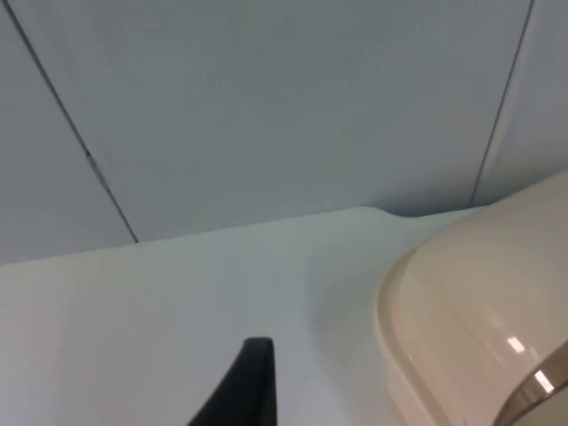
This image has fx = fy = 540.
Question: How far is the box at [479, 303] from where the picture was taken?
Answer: Approximately 0.314 m.

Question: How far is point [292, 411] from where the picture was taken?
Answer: Approximately 0.493 m.

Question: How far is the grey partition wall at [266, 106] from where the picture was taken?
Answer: Approximately 0.493 m.

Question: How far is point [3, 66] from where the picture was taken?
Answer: Approximately 0.418 m.

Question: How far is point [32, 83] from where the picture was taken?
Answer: Approximately 0.435 m.

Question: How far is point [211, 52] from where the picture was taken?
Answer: Approximately 0.438 m.

